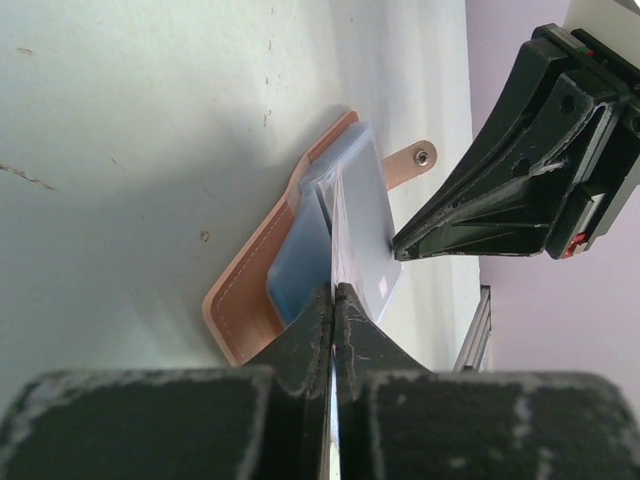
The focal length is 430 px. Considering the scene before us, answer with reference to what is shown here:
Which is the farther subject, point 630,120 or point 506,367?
point 506,367

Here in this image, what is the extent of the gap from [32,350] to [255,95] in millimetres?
113

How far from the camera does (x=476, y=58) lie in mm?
601

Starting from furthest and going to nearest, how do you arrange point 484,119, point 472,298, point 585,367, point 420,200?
point 585,367 → point 484,119 → point 472,298 → point 420,200

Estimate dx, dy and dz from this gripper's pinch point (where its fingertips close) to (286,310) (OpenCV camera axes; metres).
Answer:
(-0.017, 0.008, 0.011)

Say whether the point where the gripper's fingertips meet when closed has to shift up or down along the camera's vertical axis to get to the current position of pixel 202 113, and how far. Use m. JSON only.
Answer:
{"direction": "up", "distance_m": 0.060}

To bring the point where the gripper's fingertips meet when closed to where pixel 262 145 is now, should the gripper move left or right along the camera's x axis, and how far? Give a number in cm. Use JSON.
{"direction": "left", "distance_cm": 2.8}

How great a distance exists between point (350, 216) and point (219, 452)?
0.174 meters

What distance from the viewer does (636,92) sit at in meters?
0.166

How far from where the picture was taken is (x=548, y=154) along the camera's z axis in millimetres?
181

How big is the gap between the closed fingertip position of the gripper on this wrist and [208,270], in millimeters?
43

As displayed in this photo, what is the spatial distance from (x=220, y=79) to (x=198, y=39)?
0.014m

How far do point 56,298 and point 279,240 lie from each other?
8.2cm

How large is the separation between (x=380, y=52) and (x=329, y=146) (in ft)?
0.370

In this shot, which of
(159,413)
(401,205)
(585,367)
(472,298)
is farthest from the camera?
(585,367)

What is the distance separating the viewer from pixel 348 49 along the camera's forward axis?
24.0cm

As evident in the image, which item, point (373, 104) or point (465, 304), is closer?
point (373, 104)

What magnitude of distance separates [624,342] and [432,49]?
541 millimetres

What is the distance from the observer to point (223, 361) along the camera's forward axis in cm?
15.2

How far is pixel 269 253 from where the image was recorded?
164mm

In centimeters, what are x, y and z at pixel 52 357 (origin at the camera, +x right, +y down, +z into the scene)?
(-6.2, 2.7, 10.2)

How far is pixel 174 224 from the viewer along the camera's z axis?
0.133 meters

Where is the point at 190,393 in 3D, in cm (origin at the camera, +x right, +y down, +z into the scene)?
(-1.0, 1.2, 3.3)

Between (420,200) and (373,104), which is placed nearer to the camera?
(373,104)

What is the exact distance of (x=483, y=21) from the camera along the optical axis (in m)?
0.585

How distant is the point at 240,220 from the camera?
6.28 inches

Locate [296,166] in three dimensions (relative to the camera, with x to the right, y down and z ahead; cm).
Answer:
(-1.0, -3.2, 18.9)
